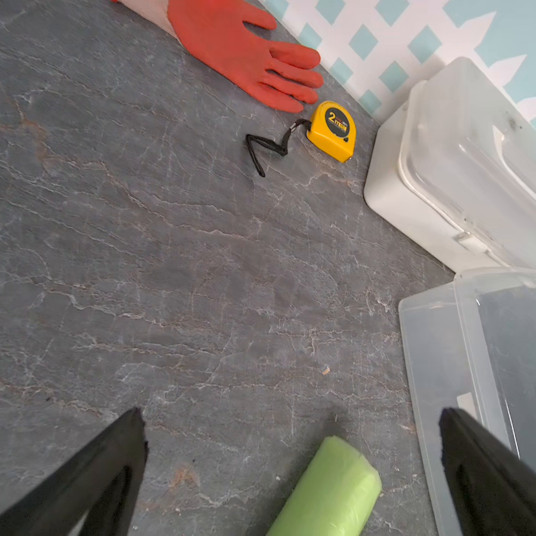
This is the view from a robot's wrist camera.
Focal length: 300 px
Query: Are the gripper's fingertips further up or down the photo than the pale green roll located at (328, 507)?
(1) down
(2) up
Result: (2)
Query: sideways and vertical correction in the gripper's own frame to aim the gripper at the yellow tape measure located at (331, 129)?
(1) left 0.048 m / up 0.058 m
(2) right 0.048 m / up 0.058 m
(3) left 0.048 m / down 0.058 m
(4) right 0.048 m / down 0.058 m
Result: (2)
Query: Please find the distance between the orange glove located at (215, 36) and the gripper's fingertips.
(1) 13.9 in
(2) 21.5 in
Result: (1)
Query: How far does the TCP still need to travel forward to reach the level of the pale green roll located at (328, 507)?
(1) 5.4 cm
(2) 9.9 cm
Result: (1)
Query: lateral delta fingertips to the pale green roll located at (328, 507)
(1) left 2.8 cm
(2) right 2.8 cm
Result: (2)
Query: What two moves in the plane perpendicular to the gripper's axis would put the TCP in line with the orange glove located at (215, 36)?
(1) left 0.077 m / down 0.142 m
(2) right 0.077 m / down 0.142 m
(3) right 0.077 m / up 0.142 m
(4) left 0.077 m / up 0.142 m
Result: (4)
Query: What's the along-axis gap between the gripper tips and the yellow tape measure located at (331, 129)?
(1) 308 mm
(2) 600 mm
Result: (1)
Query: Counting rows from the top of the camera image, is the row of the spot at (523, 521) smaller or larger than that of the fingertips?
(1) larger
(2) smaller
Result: (1)
